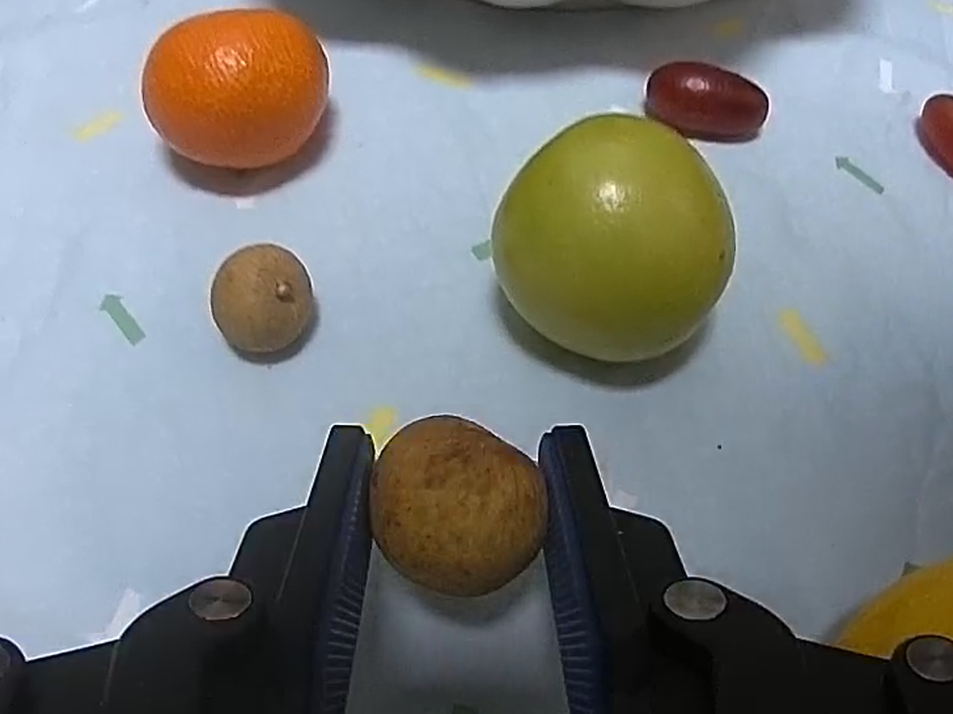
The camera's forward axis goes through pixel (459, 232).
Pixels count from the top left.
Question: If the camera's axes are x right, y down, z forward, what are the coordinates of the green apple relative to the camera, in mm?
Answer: (28, -1, 140)

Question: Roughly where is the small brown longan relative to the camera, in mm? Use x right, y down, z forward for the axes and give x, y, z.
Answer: (-38, 11, 158)

